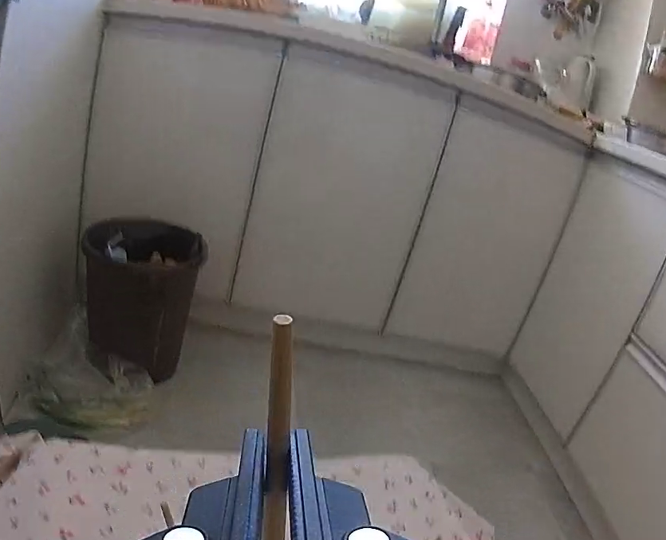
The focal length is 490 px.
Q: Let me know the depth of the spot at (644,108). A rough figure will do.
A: 53 inches
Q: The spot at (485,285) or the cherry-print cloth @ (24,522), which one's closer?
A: the cherry-print cloth @ (24,522)
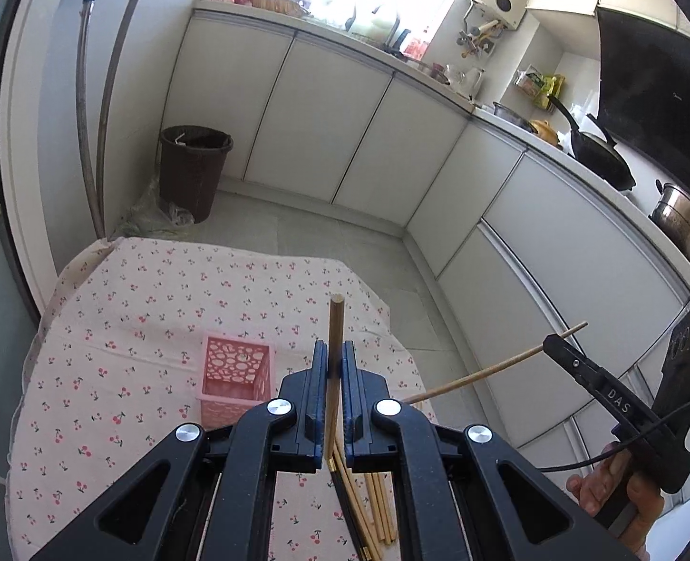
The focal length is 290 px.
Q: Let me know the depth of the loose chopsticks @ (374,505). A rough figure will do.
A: 12 inches
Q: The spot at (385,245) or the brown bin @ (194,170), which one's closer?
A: the brown bin @ (194,170)
